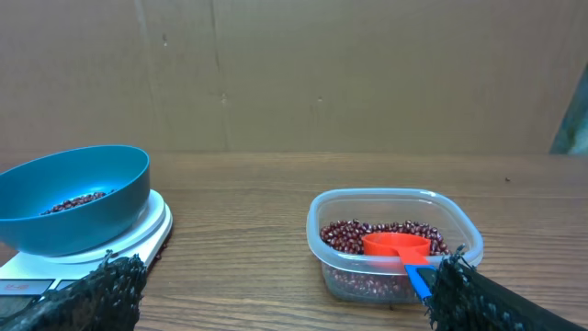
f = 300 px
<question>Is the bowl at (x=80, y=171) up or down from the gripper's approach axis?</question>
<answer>Move the gripper down.</answer>
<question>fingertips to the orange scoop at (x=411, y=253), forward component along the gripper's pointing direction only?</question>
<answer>Something like 12.7 cm.</answer>
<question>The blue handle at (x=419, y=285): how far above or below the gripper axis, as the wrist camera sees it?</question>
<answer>Go 8.3 cm down.</answer>
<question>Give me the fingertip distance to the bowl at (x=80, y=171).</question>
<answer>I'd put it at 42.2 cm.</answer>
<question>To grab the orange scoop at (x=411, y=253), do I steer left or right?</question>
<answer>Right, that's it.</answer>
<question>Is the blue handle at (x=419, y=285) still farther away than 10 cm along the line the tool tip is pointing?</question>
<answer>Nope</answer>
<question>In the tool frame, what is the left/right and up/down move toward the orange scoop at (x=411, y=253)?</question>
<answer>Move 10.0 cm right and 10.2 cm down.</answer>
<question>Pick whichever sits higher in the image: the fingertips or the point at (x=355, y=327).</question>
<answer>The fingertips are higher in the image.</answer>
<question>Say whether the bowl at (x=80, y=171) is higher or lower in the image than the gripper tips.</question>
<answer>In the image, the bowl at (x=80, y=171) appears higher than the gripper tips.</answer>
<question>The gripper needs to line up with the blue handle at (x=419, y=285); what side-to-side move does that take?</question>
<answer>Close to 8.4 cm right.</answer>
